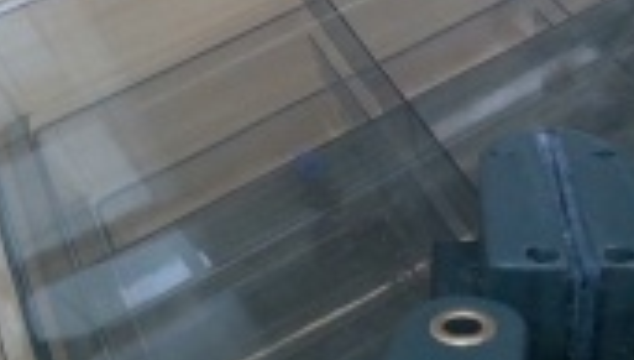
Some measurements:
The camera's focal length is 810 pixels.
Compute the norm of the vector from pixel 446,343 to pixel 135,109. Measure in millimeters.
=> 145 millimeters
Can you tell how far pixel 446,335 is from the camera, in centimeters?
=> 7.1 centimeters
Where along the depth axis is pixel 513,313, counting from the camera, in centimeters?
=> 7.3 centimeters
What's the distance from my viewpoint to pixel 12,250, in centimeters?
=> 14.2 centimeters
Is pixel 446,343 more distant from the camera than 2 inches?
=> yes
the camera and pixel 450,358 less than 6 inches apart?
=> yes
